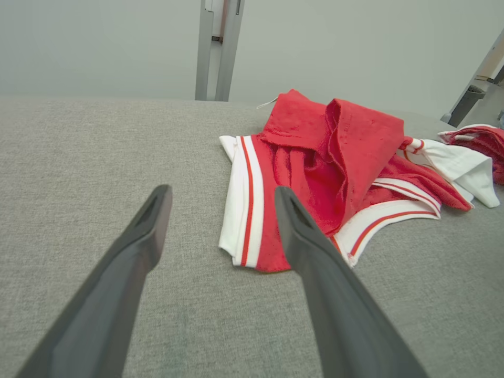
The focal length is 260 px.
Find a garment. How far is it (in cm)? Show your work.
Position in the image: (321, 151)
Opposite edges: (282, 94), (359, 254)
Apparent span = √((359 − 282)² + (254 − 94)²) = 178 px
Physical span ≈ 17.4 cm
Depth = focal length × physical span / apparent span = 260 × 17.4 / 178 = 25.4 cm
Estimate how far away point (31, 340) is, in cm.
13.1
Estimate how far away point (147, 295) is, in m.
0.157
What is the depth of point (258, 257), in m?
0.176
